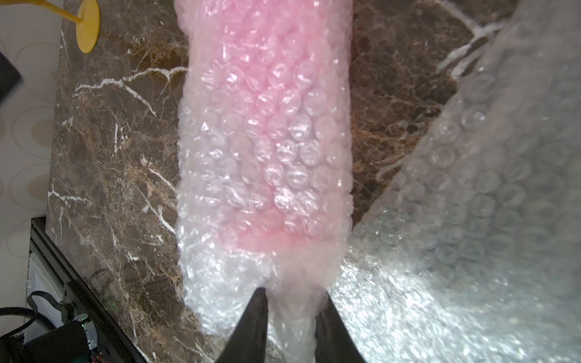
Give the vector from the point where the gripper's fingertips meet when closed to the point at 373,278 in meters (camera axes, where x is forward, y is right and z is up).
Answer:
(0.040, 0.055, -0.010)

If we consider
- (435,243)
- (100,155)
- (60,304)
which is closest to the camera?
(435,243)

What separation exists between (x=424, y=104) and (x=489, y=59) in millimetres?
35

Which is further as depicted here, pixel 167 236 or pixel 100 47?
pixel 100 47

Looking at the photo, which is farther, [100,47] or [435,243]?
[100,47]

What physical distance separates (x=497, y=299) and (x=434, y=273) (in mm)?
27

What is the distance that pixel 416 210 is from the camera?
4.99 inches

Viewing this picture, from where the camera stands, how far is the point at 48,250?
40.3 centimetres

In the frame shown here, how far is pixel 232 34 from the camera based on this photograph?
9.9 cm

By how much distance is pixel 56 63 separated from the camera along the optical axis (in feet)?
1.272

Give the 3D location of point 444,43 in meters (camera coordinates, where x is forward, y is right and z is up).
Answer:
(0.119, 0.091, 0.075)

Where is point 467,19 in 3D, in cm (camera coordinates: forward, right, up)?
(11.4, 10.1, 8.4)

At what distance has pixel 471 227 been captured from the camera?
11.3 centimetres

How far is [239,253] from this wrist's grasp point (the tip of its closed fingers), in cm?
3.1

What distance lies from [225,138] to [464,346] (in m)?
0.163

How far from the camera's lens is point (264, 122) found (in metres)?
0.097

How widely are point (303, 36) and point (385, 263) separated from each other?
13.1cm

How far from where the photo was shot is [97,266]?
319 mm

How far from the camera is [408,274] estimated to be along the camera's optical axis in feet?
0.406

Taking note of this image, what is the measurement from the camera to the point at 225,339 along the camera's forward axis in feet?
0.660

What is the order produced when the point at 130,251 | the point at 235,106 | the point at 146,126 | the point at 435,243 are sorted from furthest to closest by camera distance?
the point at 130,251
the point at 146,126
the point at 435,243
the point at 235,106

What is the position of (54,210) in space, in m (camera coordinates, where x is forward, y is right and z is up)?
(0.389, -0.448, -0.054)

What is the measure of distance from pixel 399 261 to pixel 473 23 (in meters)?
0.134

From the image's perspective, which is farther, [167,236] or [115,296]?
[115,296]

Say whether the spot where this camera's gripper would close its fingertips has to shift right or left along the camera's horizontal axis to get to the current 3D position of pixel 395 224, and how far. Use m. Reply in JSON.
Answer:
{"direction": "right", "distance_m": 0.069}

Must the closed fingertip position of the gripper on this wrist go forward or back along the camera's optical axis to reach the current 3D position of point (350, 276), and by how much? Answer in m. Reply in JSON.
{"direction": "forward", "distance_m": 0.049}

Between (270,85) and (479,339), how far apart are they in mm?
161
